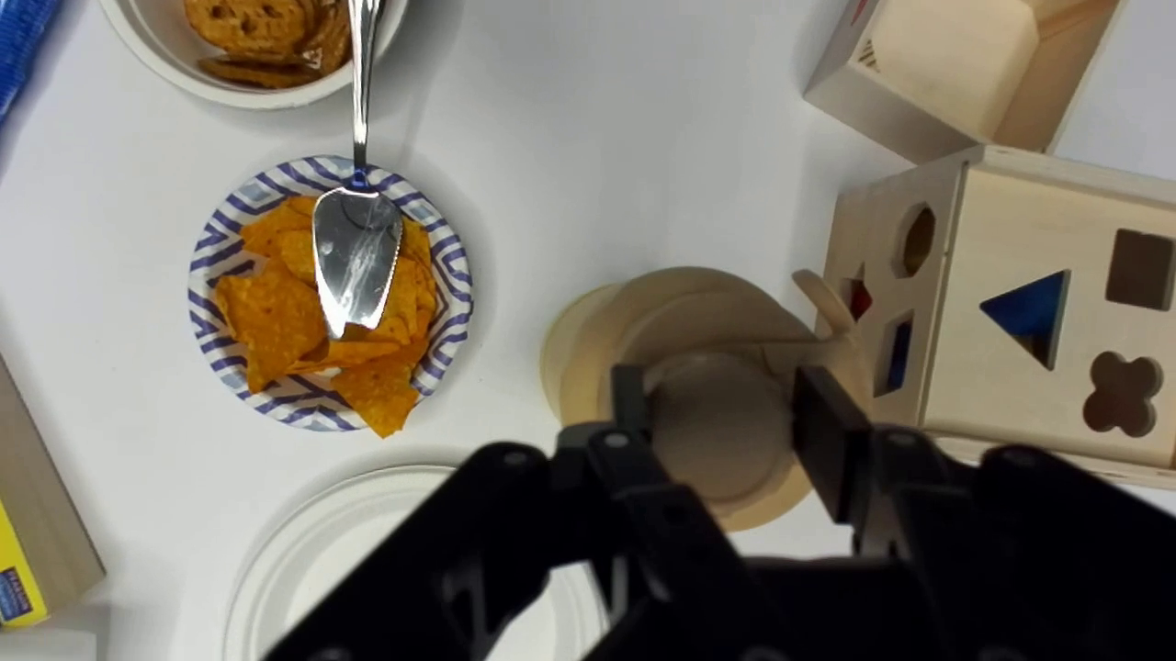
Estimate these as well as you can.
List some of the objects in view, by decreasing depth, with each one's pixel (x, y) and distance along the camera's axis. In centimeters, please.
open wooden box: [924, 80]; 43.6 cm
white plate: [332, 532]; 41.1 cm
orange tortilla chip: [415, 243]; 39.6 cm
orange tortilla chip: [398, 323]; 39.4 cm
orange tortilla chip: [344, 354]; 38.9 cm
orange tortilla chip: [294, 247]; 38.4 cm
patterned paper plate: [310, 402]; 38.2 cm
orange tortilla chip: [259, 237]; 37.8 cm
orange tortilla chip: [379, 390]; 37.7 cm
brown and yellow box: [49, 560]; 37.6 cm
orange tortilla chip: [278, 319]; 37.4 cm
brown cracker: [337, 46]; 37.2 cm
brown cracker: [270, 76]; 36.3 cm
wooden shape sorter box: [993, 295]; 31.2 cm

